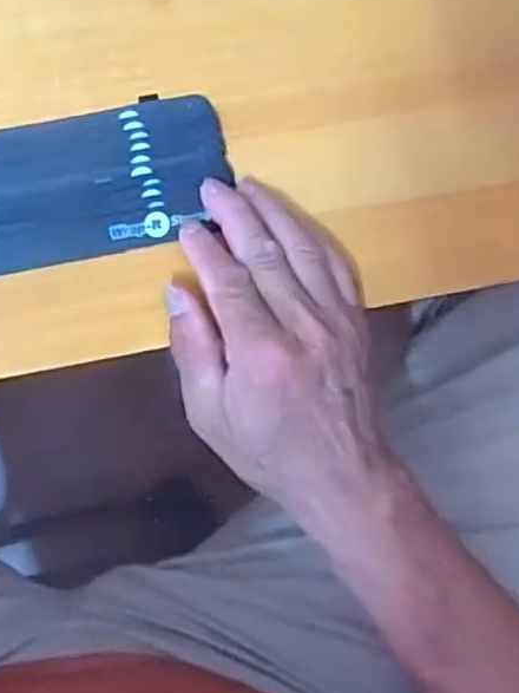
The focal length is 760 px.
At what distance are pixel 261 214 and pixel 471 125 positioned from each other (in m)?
0.120

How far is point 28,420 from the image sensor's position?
2.775 ft

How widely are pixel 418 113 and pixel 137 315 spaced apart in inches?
7.10

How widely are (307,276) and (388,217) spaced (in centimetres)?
6.5

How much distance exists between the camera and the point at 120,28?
390 mm

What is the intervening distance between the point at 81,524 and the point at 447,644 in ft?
1.857

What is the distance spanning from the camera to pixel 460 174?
40.2cm

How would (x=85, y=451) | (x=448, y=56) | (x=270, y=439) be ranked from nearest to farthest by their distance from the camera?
(x=270, y=439) → (x=448, y=56) → (x=85, y=451)

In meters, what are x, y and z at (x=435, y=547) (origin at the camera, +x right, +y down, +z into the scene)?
(0.077, 0.088, 0.389)

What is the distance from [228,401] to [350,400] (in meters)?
0.056

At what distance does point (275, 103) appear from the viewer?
40.0cm

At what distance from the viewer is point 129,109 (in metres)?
0.383

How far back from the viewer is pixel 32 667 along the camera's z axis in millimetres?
391

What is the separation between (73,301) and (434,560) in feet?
0.672

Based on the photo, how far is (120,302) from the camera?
0.388 m

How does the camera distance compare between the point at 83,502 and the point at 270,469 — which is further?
the point at 83,502

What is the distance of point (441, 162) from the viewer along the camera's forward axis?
0.403m

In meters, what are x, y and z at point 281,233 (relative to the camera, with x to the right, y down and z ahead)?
(0.010, -0.056, 0.373)

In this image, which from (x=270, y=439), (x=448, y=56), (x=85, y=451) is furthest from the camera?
(x=85, y=451)

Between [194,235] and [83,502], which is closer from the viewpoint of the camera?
[194,235]

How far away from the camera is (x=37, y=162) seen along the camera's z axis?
0.375 m

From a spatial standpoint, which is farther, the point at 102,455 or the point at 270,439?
the point at 102,455

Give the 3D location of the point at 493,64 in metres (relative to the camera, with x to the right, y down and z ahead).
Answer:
(0.121, -0.148, 0.402)
